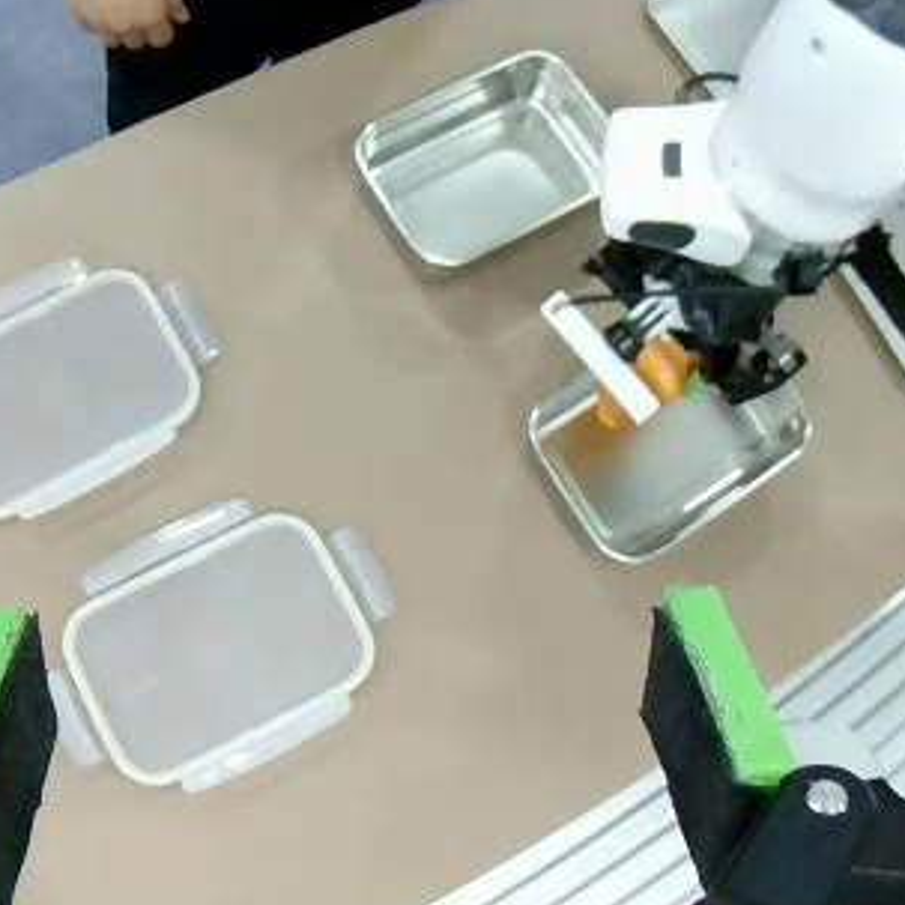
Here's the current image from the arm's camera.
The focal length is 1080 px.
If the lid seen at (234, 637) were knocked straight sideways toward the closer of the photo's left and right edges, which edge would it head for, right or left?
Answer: Left
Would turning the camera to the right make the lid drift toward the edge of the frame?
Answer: Yes
